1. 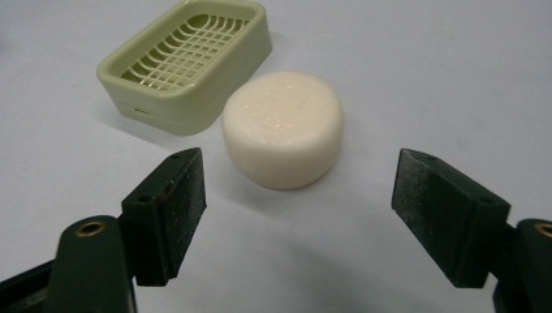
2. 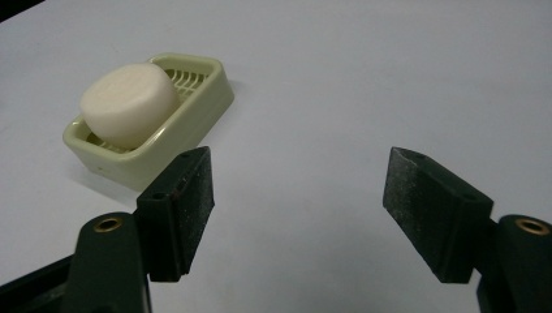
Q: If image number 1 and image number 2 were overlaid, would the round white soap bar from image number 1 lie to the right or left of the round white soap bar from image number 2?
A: right
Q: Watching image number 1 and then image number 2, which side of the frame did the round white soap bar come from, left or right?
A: right
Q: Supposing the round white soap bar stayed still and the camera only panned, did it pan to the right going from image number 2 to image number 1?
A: no
